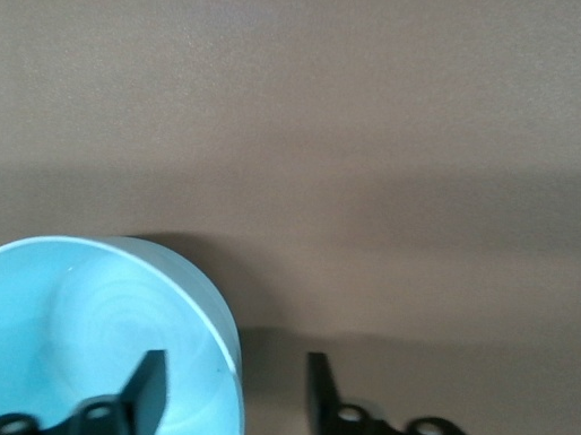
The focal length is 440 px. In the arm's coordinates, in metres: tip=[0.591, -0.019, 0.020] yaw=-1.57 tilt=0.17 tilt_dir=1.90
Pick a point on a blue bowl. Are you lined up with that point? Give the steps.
Blue bowl: at (38, 328)
Where the gripper would land: (249, 347)
Error right in the picture ≈ -0.093 m
Error up in the picture ≈ 0.006 m
Picture right, in the arm's axes = (cos(yaw), sin(yaw)) = (cos(-1.57), sin(-1.57)) = (0.001, -1.000)
Picture up, in the arm's axes = (-sin(yaw), cos(yaw)) = (1.000, 0.001)
Move = error right * picture right + error up * picture up = -0.093 * (0.001, -1.000) + 0.006 * (1.000, 0.001) = (0.006, 0.093) m
Goal = tip + move = (0.591, -0.019) + (0.006, 0.093) = (0.597, 0.074) m
Distance to move = sqrt(0.006^2 + 0.093^2) = 0.093 m
Lined up (within 0.02 m)? 0.093 >= 0.02, so no
